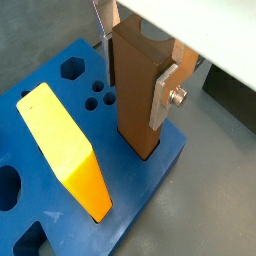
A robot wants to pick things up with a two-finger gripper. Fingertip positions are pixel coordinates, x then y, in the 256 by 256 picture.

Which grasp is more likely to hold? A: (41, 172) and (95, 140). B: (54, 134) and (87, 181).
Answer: A

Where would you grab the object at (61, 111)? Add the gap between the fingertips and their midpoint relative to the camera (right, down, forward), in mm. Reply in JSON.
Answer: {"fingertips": [[42, 183], [93, 131]], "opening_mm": 43, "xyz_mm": [-39, 14, 111]}

